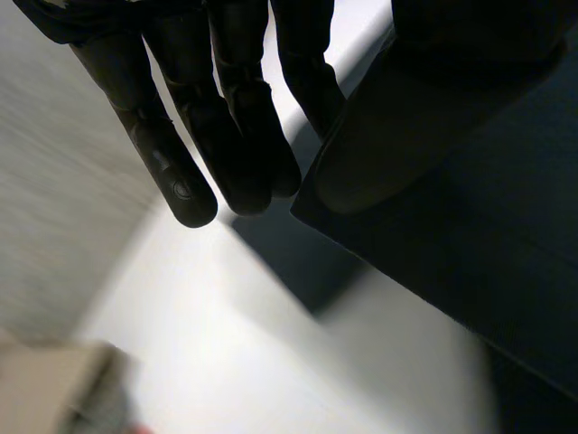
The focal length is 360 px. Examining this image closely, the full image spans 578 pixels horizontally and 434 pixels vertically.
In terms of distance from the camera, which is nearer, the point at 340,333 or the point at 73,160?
the point at 340,333

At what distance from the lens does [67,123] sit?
58.5 centimetres

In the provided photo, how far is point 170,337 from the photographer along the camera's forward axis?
38.9 centimetres

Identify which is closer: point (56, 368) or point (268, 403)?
point (268, 403)

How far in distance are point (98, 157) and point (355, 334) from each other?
0.562 metres

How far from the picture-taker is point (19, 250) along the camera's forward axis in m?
0.550

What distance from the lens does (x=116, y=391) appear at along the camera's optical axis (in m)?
0.373

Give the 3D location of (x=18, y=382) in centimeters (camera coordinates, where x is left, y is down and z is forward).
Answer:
(27.9, 16.8, 36.2)

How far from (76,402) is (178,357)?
108 mm

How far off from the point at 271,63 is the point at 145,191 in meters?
0.339

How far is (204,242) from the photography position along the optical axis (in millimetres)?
456

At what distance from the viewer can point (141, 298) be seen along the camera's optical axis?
1.613ft

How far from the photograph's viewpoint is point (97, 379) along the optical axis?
0.371 metres

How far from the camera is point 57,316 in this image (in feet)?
1.928

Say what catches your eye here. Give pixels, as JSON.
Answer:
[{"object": "navy cloth", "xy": [470, 227]}]

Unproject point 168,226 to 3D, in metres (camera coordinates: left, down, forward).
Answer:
(0.195, 0.010, 0.570)

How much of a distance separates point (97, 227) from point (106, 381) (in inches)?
12.89

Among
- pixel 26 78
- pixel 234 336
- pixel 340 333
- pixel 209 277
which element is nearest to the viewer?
pixel 340 333
